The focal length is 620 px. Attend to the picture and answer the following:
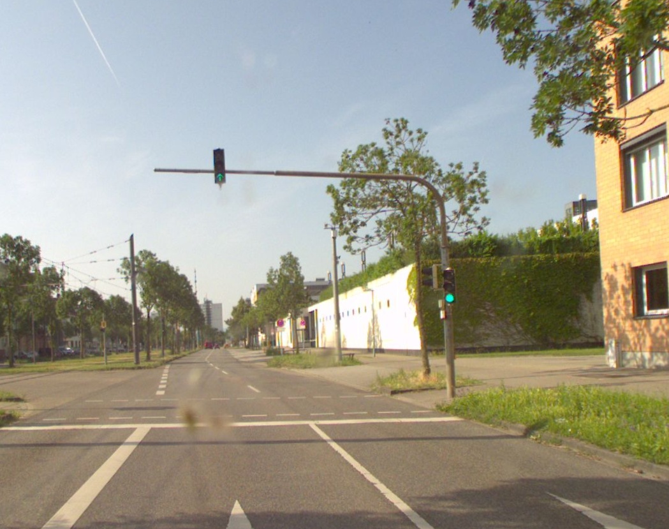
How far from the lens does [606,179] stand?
73.7 ft

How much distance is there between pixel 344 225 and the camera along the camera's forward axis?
20.4 m

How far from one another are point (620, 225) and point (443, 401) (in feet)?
35.7

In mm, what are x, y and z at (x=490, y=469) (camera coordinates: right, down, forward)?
(1703, 2334, 7377)

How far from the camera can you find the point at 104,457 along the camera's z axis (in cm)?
779

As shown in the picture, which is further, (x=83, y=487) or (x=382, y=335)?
(x=382, y=335)

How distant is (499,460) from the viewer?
26.2 ft

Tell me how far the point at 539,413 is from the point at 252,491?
18.9ft

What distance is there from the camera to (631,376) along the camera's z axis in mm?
18003

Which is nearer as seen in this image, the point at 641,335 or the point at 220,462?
the point at 220,462

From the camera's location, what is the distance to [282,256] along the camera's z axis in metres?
50.2

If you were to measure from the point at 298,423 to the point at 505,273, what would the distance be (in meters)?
31.4

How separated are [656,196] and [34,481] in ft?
64.5

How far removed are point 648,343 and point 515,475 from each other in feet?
49.3

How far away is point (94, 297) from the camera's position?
233ft

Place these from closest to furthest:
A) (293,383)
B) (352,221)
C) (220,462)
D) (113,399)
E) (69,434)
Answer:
(220,462)
(69,434)
(113,399)
(352,221)
(293,383)

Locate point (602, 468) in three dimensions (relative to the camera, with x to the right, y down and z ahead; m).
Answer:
(2.95, 2.32, 7.63)

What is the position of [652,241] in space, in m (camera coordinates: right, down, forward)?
(8.76, -0.49, 20.33)

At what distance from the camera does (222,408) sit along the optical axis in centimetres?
1406

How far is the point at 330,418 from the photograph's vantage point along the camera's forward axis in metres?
12.2

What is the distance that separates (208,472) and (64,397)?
1203 cm

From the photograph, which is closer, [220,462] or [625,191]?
[220,462]

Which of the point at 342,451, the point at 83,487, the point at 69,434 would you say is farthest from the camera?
the point at 69,434
